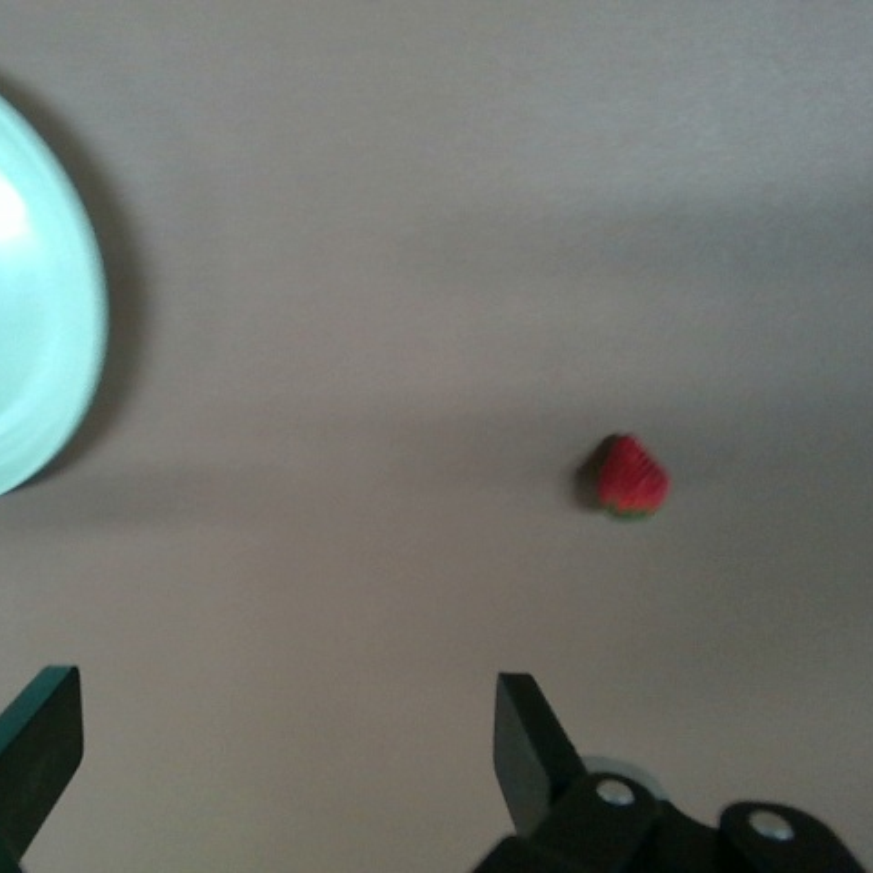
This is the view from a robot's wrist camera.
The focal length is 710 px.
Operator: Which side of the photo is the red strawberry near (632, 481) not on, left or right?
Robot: Left
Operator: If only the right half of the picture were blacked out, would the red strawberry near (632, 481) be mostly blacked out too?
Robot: Yes
